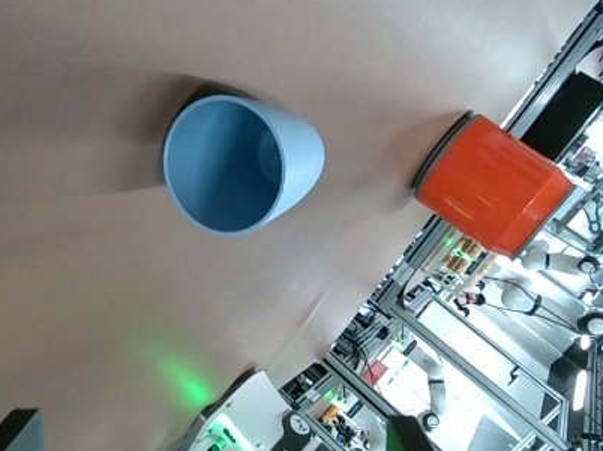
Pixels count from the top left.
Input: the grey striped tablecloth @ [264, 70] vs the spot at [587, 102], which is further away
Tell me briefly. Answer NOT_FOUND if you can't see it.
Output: NOT_FOUND
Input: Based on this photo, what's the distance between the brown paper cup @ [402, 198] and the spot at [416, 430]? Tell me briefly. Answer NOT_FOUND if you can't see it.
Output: NOT_FOUND
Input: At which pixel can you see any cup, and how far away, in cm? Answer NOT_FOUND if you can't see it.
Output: [240, 164], 39.9 cm
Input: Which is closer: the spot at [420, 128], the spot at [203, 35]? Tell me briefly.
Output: The spot at [203, 35] is nearer the lens.
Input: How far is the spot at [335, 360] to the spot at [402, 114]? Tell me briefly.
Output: The distance is about 107.9 cm.
